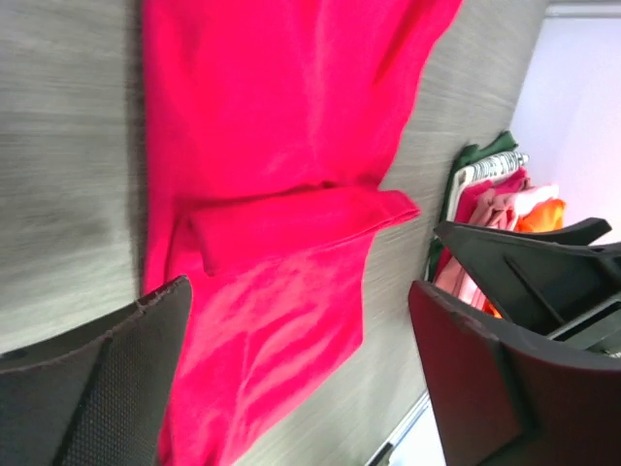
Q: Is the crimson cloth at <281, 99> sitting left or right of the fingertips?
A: Left.
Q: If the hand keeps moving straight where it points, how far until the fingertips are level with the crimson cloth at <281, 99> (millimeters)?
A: 96 millimeters.
